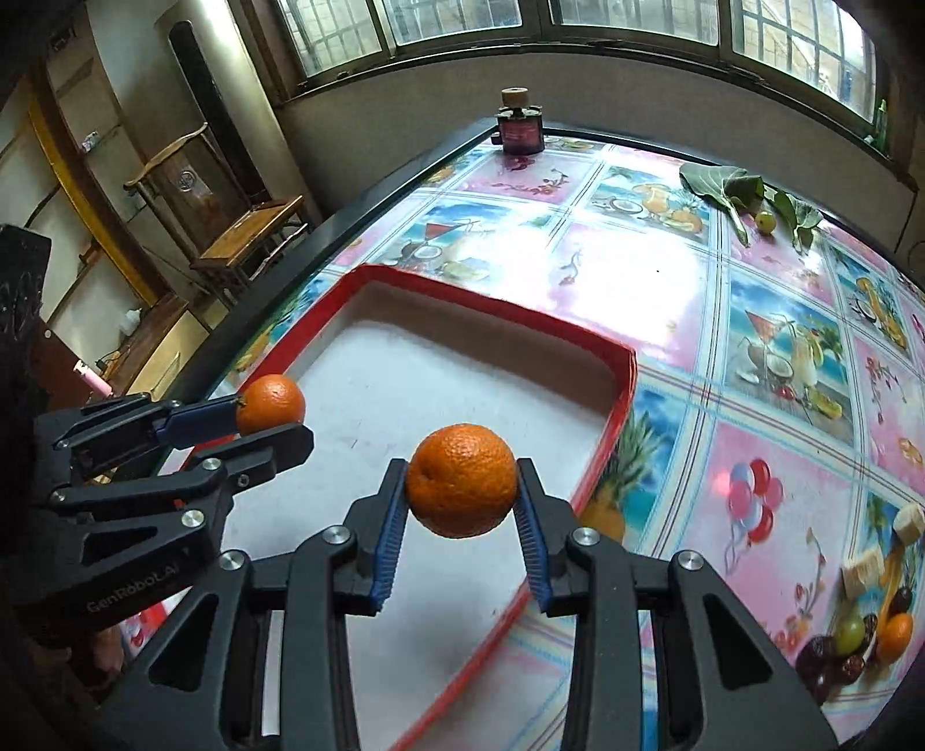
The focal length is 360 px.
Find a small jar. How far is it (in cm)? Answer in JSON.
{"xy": [518, 121], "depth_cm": 35.3}
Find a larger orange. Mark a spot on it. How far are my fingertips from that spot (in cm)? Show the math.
Where the fingertips would meet: at (461, 478), depth: about 12.9 cm
Larger orange: at (461, 486), depth: about 9.5 cm
Ahead = object depth - fingertip depth = 9.5 - 12.9 = -3.4 cm
Right of the fingertips: about 0.0 cm
Down from the fingertips: about -0.7 cm
Total distance = sqrt(ahead^2 + right^2 + down^2) = sqrt((-3.4)^2 + 0.0^2 + (-0.7)^2) = 3.5 cm
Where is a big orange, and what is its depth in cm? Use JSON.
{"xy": [271, 402], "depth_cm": 13.4}
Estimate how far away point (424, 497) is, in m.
0.097
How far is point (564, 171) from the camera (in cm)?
34.8
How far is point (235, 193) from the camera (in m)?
1.224
